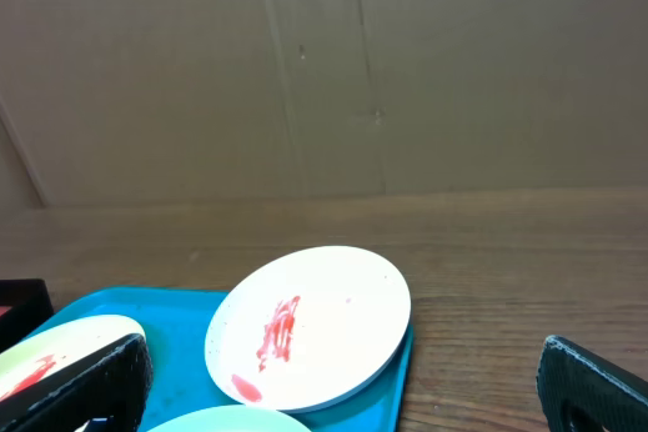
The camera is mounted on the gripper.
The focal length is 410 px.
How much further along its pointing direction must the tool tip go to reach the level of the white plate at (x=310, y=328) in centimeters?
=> 21.6
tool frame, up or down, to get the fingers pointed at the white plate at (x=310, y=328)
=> down
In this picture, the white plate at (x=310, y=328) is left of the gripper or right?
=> left
